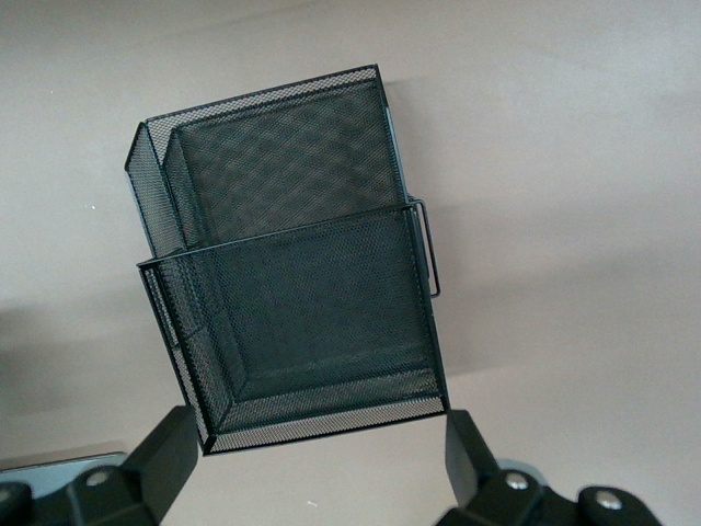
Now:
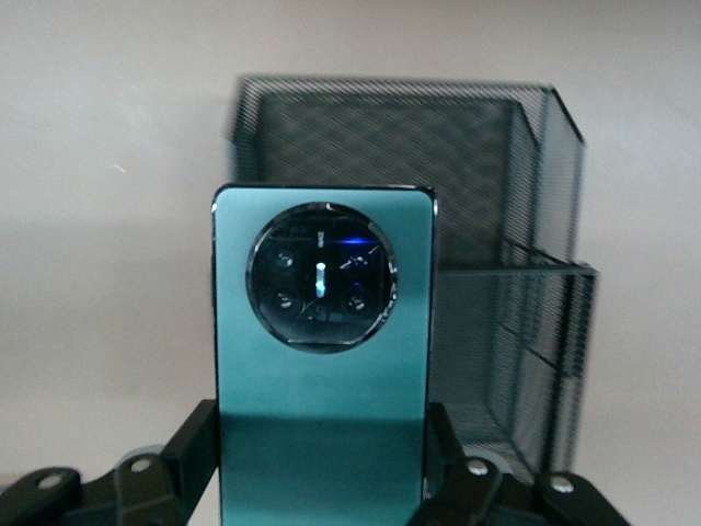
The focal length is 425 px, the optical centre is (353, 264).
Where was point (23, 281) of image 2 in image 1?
[50, 303]
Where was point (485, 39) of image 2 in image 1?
[339, 36]
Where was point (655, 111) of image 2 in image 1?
[508, 53]
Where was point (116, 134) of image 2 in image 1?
[85, 183]
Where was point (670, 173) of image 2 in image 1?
[540, 104]
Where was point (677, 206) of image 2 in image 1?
[555, 131]
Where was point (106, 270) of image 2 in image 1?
[103, 284]
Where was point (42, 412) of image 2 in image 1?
[85, 399]
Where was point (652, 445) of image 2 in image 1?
[597, 355]
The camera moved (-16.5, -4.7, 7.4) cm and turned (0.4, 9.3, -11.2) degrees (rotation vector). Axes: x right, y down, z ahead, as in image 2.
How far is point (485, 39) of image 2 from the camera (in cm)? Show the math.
Match in image 1: (339, 36)
Lens distortion: small
Corrected for the turn = (339, 36) rotated by (-0.4, -9.3, 11.2) degrees = (315, 32)
Shift in x = 315 − 485 = -170 px
Pixels from centre = 315 − 353 = -38 px
Depth = (focal length × move right − pixels from centre × move ahead) ÷ shift = (425 × (-16.5) − (-38) × 7.4) ÷ (-170) = (-7012.5 − (-281.2)) ÷ (-170) = -6731.3 ÷ (-170) = 39.6 cm
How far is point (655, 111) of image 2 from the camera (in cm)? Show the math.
Match in image 1: (508, 53)
Lens distortion: small
Corrected for the turn = (508, 53) rotated by (-0.4, -9.3, 11.2) degrees = (469, 93)
Shift in x = 469 − 655 = -186 px
Pixels from centre = 469 − 353 = 116 px
Depth = (focal length × move right − pixels from centre × move ahead) ÷ shift = (425 × (-16.5) − 116 × 7.4) ÷ (-186) = (-7012.5 − 858.4) ÷ (-186) = -7870.9 ÷ (-186) = 42.3 cm
